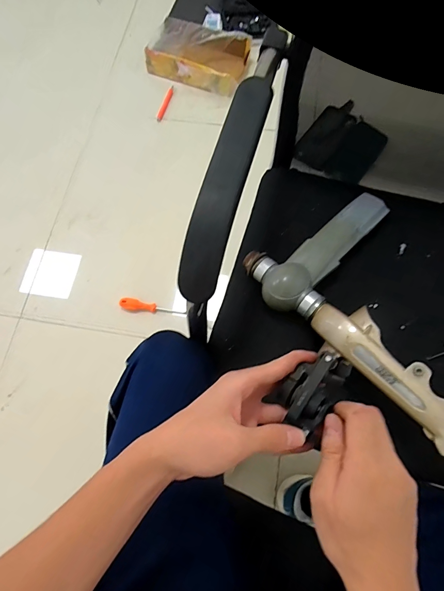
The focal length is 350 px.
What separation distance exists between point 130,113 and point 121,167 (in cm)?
26.5

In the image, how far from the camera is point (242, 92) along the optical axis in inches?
16.38

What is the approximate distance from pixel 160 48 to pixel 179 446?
4.892 ft

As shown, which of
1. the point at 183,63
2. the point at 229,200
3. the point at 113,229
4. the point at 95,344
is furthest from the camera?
the point at 183,63

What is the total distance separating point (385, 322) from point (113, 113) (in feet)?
4.025

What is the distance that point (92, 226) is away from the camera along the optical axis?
1.147 meters

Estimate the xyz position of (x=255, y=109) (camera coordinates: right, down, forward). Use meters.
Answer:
(0.038, -0.214, 0.399)

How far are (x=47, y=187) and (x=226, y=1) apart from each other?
1194 mm

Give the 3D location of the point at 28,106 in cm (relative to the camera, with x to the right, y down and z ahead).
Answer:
(-96.5, -94.2, 172.2)

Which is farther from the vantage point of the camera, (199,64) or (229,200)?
(199,64)

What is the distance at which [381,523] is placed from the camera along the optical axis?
9.94 inches

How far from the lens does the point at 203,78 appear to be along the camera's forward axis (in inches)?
50.76

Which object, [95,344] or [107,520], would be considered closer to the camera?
[107,520]

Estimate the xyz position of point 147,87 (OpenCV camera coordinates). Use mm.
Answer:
(-290, -811, 1346)

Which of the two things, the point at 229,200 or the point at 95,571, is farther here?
the point at 229,200

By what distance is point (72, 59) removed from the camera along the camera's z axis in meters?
1.686

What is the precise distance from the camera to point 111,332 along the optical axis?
3.345 feet

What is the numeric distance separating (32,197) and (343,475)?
1887mm

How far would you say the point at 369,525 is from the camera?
247 millimetres

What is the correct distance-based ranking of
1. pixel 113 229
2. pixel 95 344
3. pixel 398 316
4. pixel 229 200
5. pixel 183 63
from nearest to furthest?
pixel 229 200 → pixel 398 316 → pixel 95 344 → pixel 113 229 → pixel 183 63

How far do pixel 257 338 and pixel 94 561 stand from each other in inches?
12.94

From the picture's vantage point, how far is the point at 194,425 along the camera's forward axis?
268mm

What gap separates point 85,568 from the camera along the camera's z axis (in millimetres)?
249
